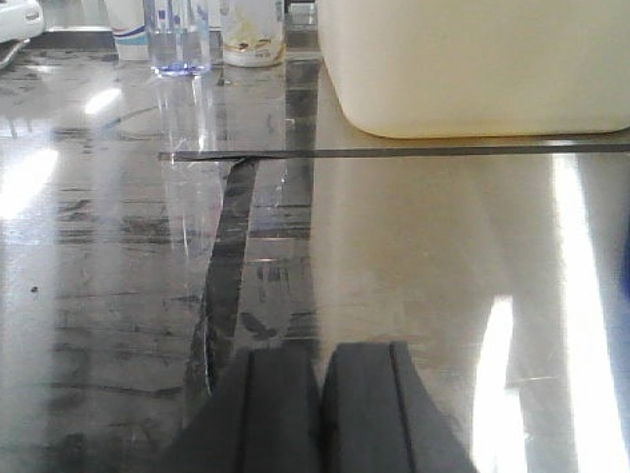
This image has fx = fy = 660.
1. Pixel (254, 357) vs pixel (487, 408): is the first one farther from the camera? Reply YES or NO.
NO.
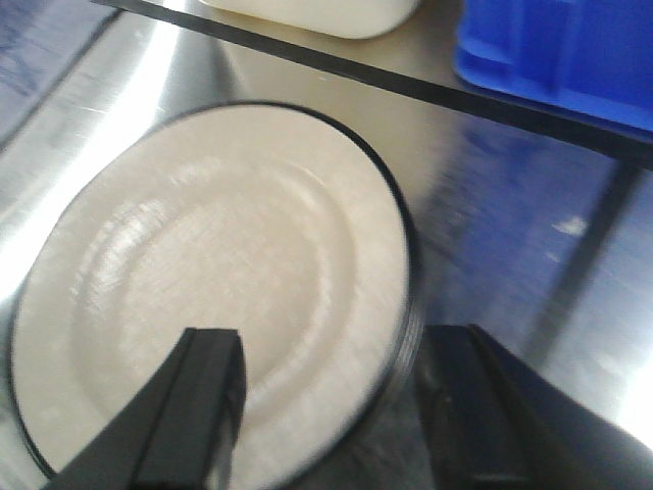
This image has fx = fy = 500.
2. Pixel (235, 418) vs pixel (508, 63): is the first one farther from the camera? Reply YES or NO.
NO.
